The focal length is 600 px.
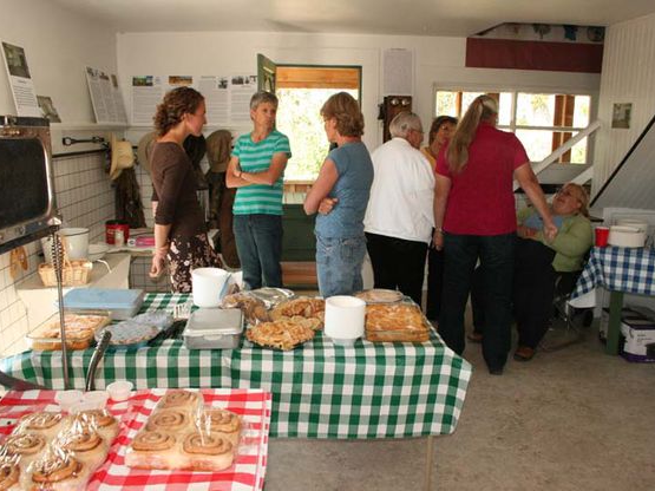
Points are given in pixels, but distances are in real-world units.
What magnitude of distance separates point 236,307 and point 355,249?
77 centimetres

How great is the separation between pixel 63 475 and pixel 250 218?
7.33 ft

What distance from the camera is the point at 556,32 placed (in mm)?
5219

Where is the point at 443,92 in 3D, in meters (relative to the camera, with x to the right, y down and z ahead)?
(1.05, -1.39, 5.42)

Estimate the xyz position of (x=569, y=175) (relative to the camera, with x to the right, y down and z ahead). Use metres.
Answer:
(2.26, -0.66, 5.57)

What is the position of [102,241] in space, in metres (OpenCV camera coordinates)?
(-1.67, -0.03, 4.47)

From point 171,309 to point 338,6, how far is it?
8.58 feet

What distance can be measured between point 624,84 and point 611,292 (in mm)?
1596

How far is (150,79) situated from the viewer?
5.12 metres

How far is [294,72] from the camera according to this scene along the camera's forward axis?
7522 millimetres

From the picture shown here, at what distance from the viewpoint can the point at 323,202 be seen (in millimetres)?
2571

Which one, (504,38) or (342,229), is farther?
(504,38)

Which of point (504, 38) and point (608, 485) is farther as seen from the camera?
point (504, 38)

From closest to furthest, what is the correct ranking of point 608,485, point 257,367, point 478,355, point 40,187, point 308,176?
point 40,187 < point 257,367 < point 608,485 < point 478,355 < point 308,176

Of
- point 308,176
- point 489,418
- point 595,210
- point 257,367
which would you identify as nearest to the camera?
point 257,367

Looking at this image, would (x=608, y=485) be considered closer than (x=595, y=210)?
Yes

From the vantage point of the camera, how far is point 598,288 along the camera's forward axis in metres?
4.50

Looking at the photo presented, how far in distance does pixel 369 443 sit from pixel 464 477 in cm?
46

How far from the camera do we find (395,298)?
222 cm

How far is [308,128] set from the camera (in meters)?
7.80

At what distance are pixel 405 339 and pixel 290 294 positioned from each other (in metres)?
0.55

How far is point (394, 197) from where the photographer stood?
3323 mm

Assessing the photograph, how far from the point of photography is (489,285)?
3.30 meters
